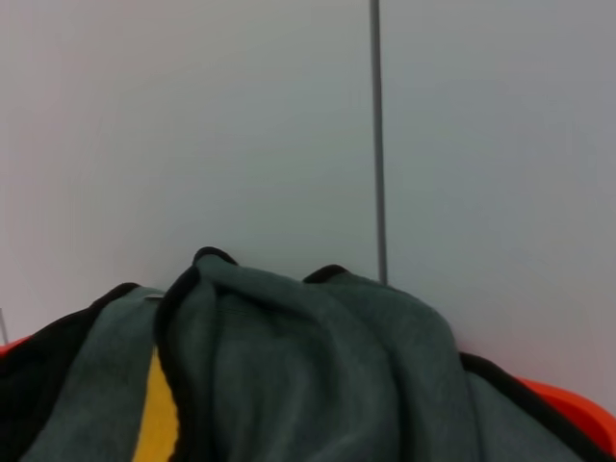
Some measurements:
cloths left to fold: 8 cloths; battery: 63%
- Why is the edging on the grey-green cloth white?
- The edging on the cloth is black, not white.
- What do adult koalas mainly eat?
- Adult koalas mainly eat eucalyptus leaves.
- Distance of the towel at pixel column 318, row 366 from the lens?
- About 0.253 metres.
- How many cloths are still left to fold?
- There are 8 cloths left to fold.
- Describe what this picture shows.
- A bunched-up grey-green cloth with black edging and a patch of yellow sits in front of a pale panelled surface, with bits of something orange-red showing behind it.
